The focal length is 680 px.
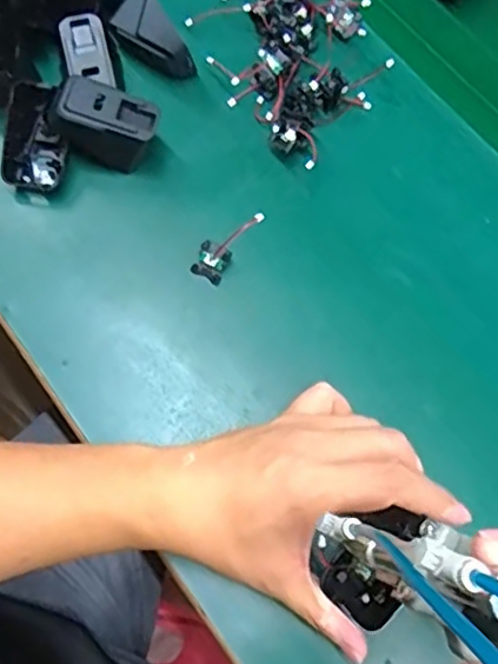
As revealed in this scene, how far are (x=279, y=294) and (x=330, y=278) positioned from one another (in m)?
0.036

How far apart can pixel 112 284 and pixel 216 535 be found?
18.0 cm

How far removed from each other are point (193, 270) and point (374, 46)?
0.225 metres

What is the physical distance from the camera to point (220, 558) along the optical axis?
0.366m

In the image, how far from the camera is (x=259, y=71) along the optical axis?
18.72 inches

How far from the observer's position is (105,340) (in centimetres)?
43.6

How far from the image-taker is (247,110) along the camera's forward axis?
482 mm

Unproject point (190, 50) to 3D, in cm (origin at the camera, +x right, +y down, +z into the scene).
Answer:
(-4.3, -20.4, 48.3)

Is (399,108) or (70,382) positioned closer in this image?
(70,382)

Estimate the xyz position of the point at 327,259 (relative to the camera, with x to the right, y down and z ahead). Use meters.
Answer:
(0.053, -0.049, 0.455)

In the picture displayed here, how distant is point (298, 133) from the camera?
1.538 feet

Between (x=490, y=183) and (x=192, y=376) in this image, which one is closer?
(x=192, y=376)

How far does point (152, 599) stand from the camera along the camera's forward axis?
58.9 cm

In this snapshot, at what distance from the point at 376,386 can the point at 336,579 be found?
121mm

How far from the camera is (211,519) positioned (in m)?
0.355

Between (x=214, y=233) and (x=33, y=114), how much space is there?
149 mm

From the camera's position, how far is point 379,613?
1.246 feet

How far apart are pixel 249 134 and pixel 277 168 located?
0.035 m

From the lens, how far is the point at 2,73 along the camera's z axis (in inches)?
19.20

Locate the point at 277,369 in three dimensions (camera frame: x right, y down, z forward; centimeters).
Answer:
(1.8, 2.4, 43.9)

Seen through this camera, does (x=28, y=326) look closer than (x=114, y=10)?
Yes
